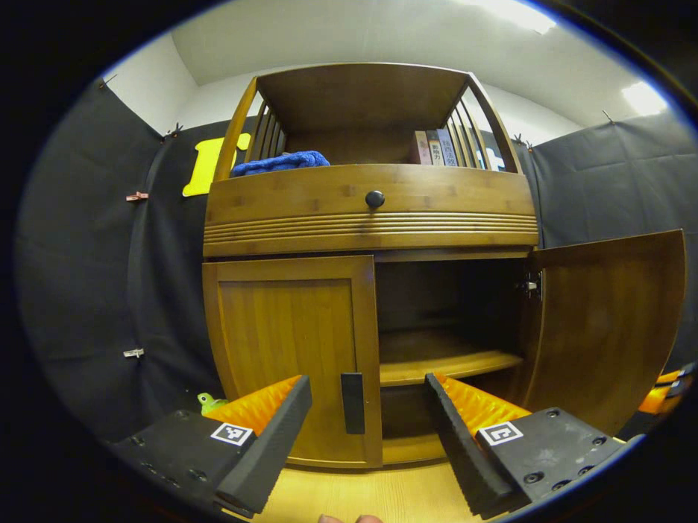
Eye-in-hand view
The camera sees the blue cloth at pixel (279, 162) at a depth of 397 millimetres.
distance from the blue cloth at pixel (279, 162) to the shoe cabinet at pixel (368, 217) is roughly 223 millimetres
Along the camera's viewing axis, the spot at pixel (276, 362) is 333 millimetres out.
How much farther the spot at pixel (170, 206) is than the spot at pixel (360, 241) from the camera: 427 millimetres.
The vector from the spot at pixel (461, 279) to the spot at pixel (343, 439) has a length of 564 millimetres.
